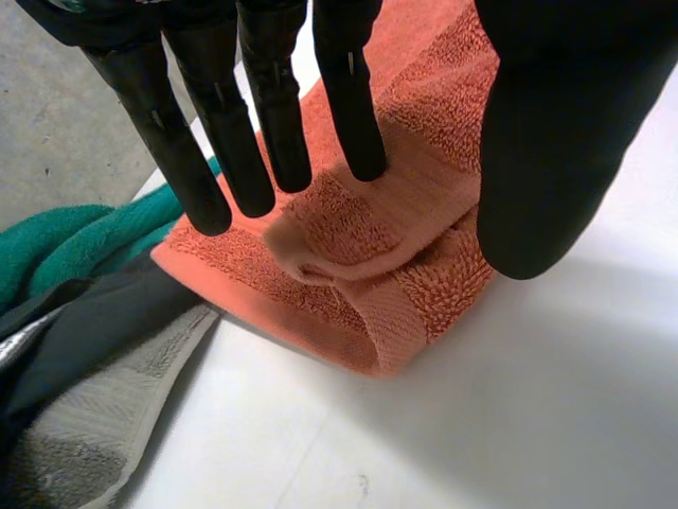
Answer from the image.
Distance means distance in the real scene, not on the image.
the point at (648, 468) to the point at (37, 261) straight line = 17.5 in
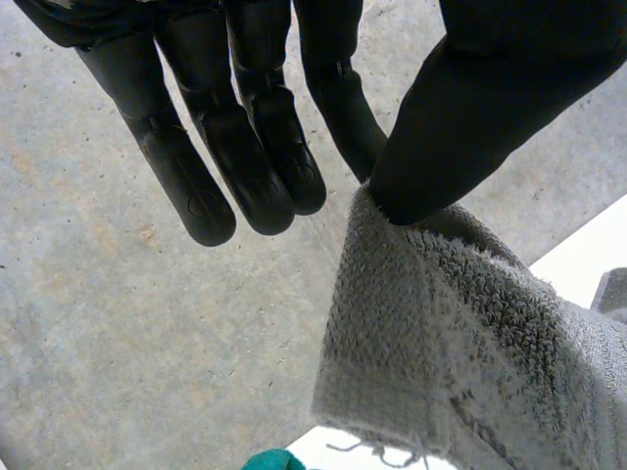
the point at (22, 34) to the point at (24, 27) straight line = 0.5 in
